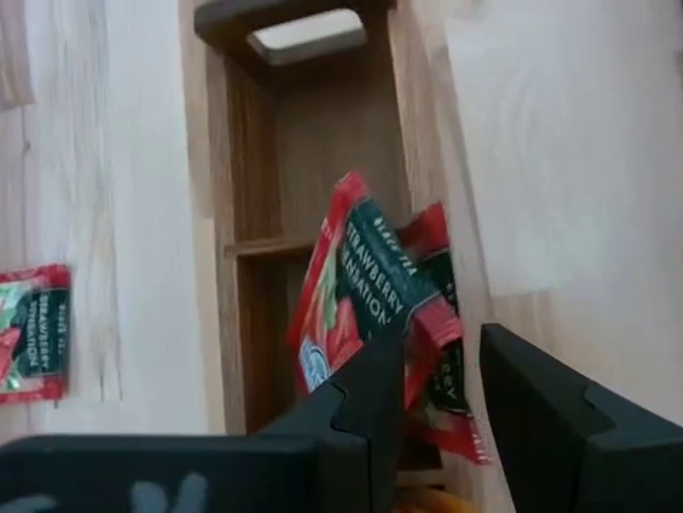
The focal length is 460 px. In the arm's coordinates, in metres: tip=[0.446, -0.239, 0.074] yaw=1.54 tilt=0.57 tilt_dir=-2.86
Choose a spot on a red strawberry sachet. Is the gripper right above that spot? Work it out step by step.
Red strawberry sachet: pixel (6, 311)
Where the gripper would land: (444, 338)
Gap right in the picture ≈ -0.228 m
Gap up in the picture ≈ 0.014 m
Picture right, in the arm's axes = (cos(yaw), sin(yaw)) = (cos(1.54), sin(1.54)) = (0.031, 1.000)
Picture up, in the arm's axes = (-sin(yaw), cos(yaw)) = (-1.000, 0.031)
Move = gap right * picture right + gap up * picture up = -0.228 * (0.031, 1.000) + 0.014 * (-1.000, 0.031) = (-0.021, -0.228) m
Target = tip + move = (0.446, -0.239) + (-0.021, -0.228) = (0.425, -0.467) m
Distance to move = sqrt((-0.021)^2 + (-0.228)^2) = 0.229 m
Lined up (within 0.02 m)? 0.229 >= 0.02, so no
